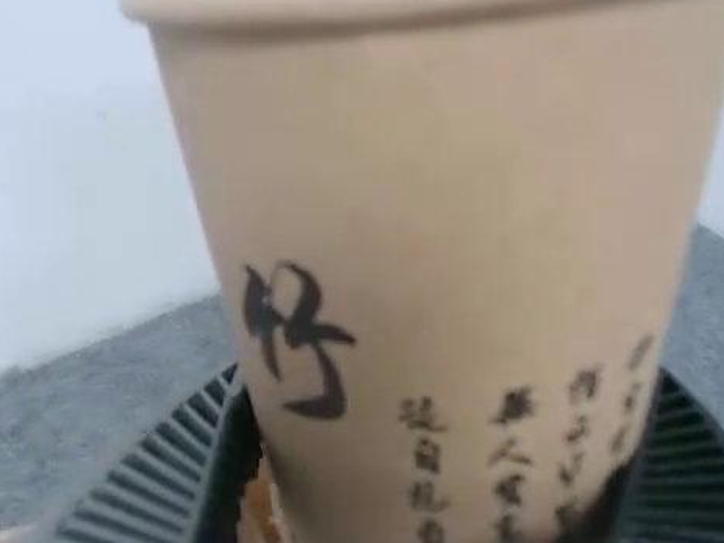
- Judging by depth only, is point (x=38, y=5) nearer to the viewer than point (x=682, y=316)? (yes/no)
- yes
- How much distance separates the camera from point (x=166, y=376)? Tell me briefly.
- It's roughly 15.1 in from the lens.
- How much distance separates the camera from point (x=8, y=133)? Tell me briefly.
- 11.8 in from the camera.
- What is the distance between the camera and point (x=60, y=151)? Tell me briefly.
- Maybe 12.6 in.
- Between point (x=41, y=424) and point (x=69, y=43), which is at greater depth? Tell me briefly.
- Point (x=41, y=424) is deeper.
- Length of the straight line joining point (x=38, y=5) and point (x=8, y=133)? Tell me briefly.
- I'd say 2.2 in.
